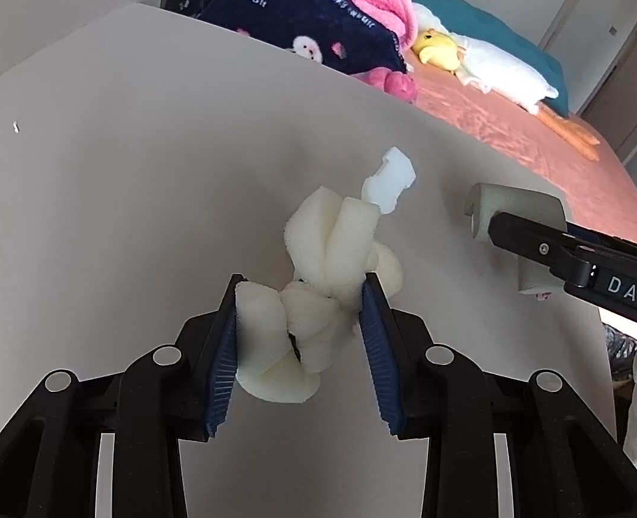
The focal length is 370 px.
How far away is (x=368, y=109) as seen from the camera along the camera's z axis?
0.277 metres

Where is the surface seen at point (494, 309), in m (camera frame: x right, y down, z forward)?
(0.105, 0.033, 0.202)

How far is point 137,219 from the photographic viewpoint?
0.509 feet

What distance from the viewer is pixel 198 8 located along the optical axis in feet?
1.248

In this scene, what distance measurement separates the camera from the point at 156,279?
0.144 meters

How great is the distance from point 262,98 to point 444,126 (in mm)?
170

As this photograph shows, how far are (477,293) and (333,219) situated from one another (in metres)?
0.123

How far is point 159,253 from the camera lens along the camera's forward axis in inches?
5.93

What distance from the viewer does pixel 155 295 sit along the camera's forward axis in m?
0.140

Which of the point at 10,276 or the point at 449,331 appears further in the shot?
the point at 449,331

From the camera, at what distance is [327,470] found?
125 mm

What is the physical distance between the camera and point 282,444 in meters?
0.126

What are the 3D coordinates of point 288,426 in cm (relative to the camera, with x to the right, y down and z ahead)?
(-1.1, 6.5, 13.1)

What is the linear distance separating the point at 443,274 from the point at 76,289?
0.186 metres

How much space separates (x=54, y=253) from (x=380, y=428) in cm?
15.6

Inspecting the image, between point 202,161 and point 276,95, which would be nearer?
point 202,161

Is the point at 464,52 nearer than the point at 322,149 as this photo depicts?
No

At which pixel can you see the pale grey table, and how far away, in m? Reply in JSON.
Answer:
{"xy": [95, 194], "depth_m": 0.152}
